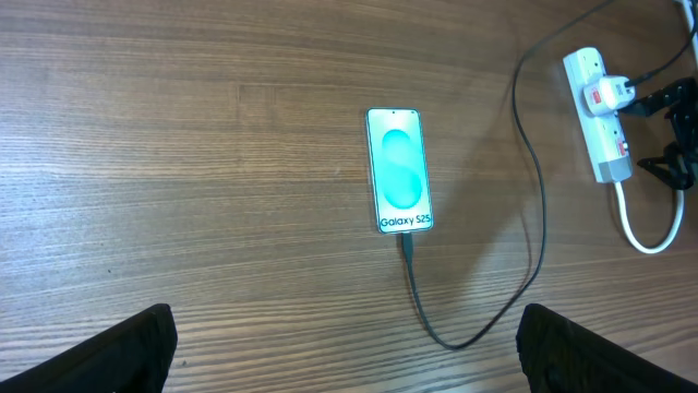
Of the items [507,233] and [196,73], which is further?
[507,233]

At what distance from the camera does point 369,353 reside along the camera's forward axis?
1.248ft

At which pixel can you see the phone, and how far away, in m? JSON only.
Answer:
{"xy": [398, 173], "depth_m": 0.412}

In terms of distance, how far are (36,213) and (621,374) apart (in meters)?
0.392

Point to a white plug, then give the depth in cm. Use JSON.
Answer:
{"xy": [608, 97], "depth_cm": 48.9}

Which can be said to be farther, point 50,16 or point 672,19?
point 672,19

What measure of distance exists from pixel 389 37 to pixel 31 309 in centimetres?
45.5

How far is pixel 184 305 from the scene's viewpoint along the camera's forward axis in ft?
1.069

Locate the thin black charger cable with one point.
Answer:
(479, 334)

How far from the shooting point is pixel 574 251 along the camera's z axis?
1.651ft

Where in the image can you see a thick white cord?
(651, 250)

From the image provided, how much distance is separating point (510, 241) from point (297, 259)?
0.937ft

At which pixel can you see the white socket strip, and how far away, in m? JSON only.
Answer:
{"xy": [599, 120], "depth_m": 0.520}

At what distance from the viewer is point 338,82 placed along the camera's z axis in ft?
1.348

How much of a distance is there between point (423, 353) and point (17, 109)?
460 millimetres

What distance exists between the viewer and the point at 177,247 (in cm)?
33.0

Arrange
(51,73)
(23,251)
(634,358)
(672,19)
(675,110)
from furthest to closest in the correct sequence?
(672,19), (675,110), (51,73), (23,251), (634,358)

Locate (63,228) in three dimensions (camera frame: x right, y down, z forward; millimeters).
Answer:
(-247, 27, 301)

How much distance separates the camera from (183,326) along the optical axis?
0.323 meters

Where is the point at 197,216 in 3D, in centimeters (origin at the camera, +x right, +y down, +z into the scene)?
(-14.6, 1.9, 34.0)

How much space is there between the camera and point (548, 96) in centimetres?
52.7

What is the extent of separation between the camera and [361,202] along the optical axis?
400 millimetres
